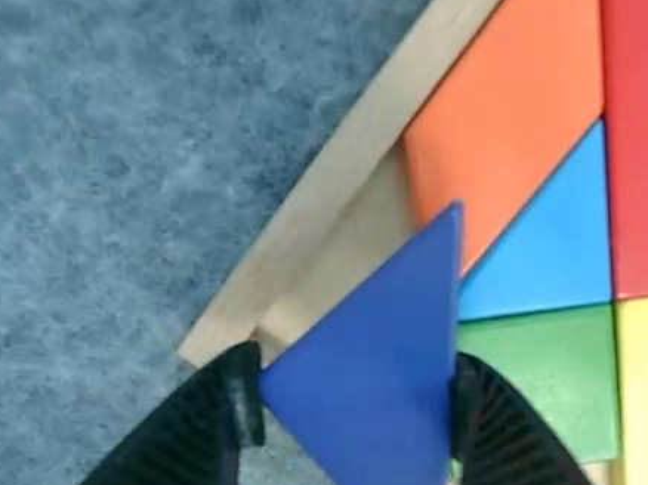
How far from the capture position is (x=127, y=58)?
126 millimetres

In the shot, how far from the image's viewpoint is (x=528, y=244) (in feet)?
0.397

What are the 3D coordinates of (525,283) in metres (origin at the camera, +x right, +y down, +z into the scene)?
(0.038, 0.008, 0.123)

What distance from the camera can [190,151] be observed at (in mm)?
131

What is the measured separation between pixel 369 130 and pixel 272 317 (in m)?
0.044

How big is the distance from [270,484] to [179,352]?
41mm

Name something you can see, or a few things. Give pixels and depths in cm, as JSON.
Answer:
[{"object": "square wooden tray", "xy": [360, 142], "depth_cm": 11.9}, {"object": "dark blue triangle", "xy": [376, 392], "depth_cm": 11.0}]

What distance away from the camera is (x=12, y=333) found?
146mm

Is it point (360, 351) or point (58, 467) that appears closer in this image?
point (360, 351)

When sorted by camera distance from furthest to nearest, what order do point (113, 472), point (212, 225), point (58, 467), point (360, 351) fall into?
point (58, 467), point (212, 225), point (360, 351), point (113, 472)

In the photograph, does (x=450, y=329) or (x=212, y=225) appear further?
(x=212, y=225)

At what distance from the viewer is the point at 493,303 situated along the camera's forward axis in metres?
0.125

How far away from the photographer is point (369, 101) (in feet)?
0.382

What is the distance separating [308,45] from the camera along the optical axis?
123mm

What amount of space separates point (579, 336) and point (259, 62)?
0.080m

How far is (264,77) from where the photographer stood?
0.410 ft

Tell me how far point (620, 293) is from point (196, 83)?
0.089m

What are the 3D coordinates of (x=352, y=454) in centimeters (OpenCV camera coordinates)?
(0.5, 3.5, 11.1)
